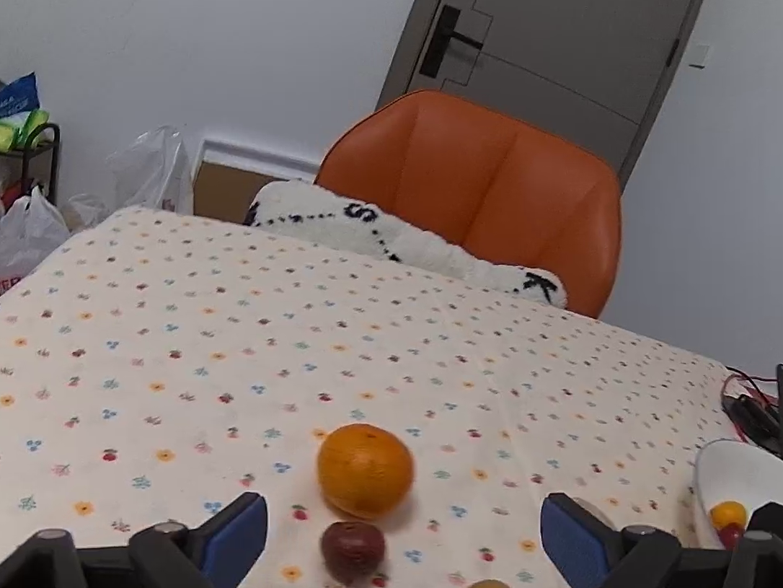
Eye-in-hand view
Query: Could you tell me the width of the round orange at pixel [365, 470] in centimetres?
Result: 4.1
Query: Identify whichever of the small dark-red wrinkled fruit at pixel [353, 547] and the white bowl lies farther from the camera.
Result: white bowl
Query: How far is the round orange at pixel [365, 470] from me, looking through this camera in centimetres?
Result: 21.9
